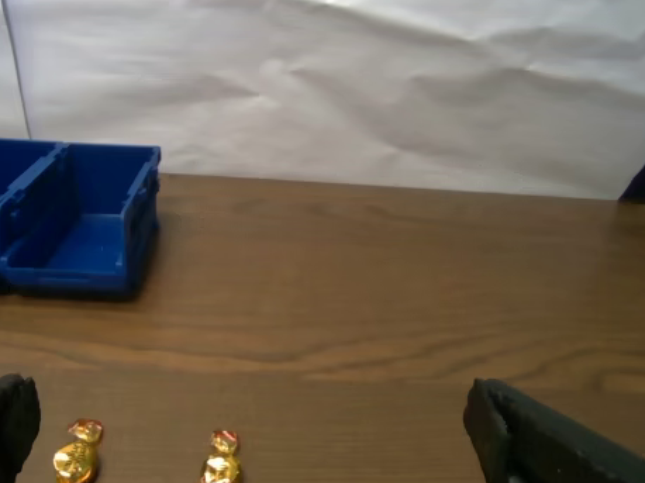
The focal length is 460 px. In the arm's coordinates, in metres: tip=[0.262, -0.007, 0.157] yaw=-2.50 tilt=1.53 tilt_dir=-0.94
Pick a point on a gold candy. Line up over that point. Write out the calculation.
Gold candy: pixel (76, 459)
Spot straight below the gripper: below the picture
Gap right in the picture ≈ -0.088 m
Gap up in the picture ≈ 0.077 m
Picture right, in the arm's axes = (cos(yaw), sin(yaw)) = (cos(-2.50), sin(-2.50)) = (-0.801, -0.598)
Picture up, in the arm's axes = (-sin(yaw), cos(yaw)) = (0.598, -0.801)
Move = gap right × picture right + gap up × picture up = -0.088 × (-0.801, -0.598) + 0.077 × (0.598, -0.801) = (0.117, -0.009) m
Target = tip + move = (0.262, -0.007) + (0.117, -0.009) = (0.379, -0.016) m
Length of the move = √(0.117² + (-0.009)²) = 0.117 m
Lined up already (within 0.02 m)? 0.117 ≥ 0.02, so no
